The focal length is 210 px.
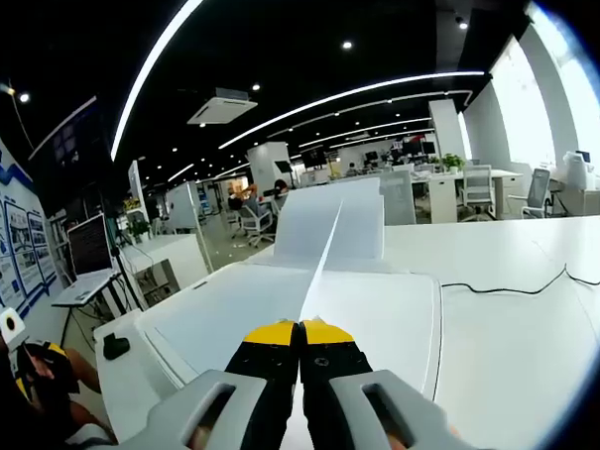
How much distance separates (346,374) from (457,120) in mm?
6045

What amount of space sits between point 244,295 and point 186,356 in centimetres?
13.7

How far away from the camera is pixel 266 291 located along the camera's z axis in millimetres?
298

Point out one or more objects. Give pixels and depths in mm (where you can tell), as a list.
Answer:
- black cable [531,292]
- printer lid [376,323]: 186 mm
- laptop [88,254]

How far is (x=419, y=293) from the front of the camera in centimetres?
21.0

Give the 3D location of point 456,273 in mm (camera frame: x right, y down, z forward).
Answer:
(413, 125, 427)

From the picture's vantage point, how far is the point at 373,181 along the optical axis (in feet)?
1.23

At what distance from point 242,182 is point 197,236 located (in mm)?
2622

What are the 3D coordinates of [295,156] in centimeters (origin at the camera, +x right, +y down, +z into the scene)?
(-12.5, -177.4, 518.3)

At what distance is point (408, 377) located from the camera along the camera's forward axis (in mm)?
112

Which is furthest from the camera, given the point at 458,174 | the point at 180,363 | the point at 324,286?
the point at 458,174

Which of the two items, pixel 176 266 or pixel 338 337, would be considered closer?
pixel 338 337

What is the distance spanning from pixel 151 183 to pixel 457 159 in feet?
23.04

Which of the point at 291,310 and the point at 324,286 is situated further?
the point at 324,286

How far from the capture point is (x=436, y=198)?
8.073 ft

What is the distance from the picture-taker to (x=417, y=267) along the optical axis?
1.716ft

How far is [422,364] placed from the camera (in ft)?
0.39

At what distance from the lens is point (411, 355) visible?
13.2 cm
